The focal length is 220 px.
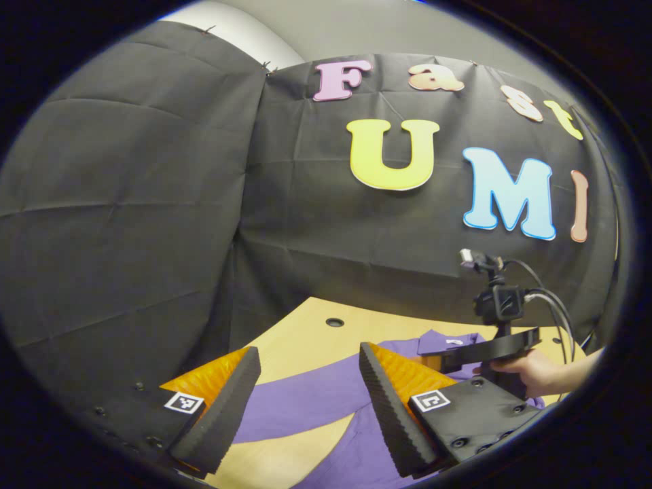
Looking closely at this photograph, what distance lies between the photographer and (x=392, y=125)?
0.72 m

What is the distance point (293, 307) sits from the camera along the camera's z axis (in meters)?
0.90

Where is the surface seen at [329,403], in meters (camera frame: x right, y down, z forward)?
(0.014, 0.317, 0.285)

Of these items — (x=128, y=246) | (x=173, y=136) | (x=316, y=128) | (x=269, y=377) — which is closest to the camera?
(x=269, y=377)

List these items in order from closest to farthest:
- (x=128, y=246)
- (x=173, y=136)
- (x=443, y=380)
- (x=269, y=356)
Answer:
(x=443, y=380)
(x=269, y=356)
(x=128, y=246)
(x=173, y=136)

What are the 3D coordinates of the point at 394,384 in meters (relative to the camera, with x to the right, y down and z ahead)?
(0.037, 0.080, 0.084)

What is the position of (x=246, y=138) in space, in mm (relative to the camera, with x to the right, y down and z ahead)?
(-408, -648, 974)

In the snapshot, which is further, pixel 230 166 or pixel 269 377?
pixel 230 166

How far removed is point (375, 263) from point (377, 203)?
0.786ft

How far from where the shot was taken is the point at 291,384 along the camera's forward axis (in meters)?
0.33

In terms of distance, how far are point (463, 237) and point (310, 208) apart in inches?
23.18

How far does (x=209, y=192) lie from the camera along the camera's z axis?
80.8 centimetres

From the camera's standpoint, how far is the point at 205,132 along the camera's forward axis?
716mm

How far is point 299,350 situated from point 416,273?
0.48m

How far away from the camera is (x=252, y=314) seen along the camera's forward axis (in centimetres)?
99.3

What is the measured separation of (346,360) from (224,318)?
29.96 inches

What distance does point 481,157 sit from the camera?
0.58 m

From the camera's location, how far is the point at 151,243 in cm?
56.5

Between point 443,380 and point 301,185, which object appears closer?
point 443,380

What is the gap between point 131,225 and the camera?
1.587 feet

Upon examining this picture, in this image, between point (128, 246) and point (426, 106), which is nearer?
point (128, 246)

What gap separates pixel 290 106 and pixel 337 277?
3.180 ft

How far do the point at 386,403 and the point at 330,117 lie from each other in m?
1.04
